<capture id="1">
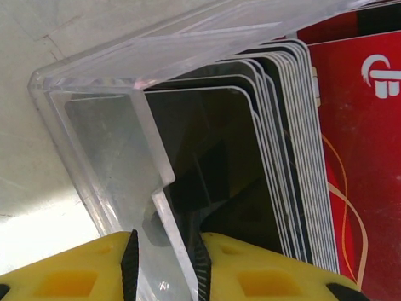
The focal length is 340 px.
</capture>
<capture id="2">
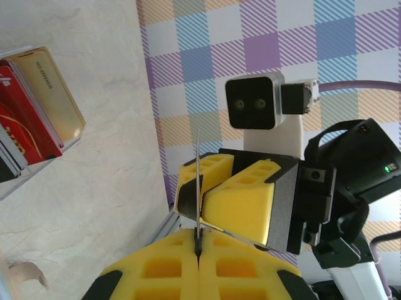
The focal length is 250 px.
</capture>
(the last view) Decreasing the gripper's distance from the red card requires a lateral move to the left.
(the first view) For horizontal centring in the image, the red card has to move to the left.
